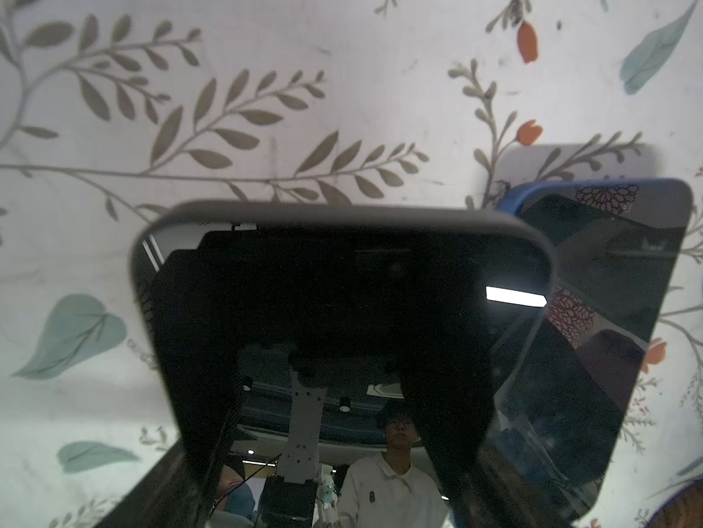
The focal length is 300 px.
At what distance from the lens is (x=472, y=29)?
0.09m

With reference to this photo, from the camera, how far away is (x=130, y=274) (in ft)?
0.27

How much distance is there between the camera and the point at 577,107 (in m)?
0.10

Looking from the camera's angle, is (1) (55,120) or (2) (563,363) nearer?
(1) (55,120)

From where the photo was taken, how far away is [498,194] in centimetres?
10.2

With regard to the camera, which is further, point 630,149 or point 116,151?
point 630,149

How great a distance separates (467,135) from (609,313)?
7.8 cm

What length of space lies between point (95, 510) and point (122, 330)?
0.218 feet

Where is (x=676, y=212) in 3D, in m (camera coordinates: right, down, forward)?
(0.105, -0.016, 0.103)

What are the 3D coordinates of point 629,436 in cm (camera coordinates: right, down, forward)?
(13.7, 7.9, 15.7)

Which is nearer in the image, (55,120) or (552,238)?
(55,120)

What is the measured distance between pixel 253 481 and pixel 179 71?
0.12 m

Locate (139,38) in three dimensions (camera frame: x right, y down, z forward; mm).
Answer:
(-51, -51, 68)

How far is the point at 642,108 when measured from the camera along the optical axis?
107 millimetres

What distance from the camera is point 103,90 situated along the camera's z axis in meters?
0.07

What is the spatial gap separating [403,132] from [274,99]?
0.124 feet

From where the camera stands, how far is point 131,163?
0.07 meters

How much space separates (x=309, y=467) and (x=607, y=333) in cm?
11.3

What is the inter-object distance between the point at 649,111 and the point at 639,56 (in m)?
0.02

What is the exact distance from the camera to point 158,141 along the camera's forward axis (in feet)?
0.24

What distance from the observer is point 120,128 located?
0.234ft
